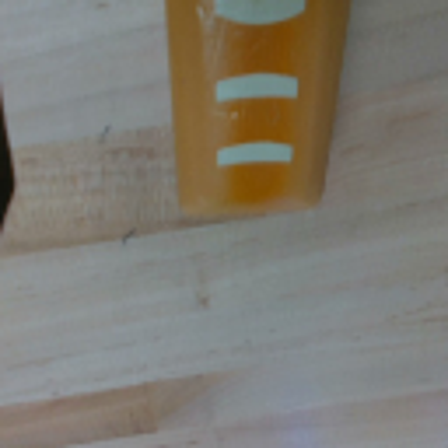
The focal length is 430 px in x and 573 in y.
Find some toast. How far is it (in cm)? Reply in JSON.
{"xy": [260, 106], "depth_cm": 11.3}
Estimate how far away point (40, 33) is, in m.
0.125
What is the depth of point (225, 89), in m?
0.112
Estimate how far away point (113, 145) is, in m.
0.145
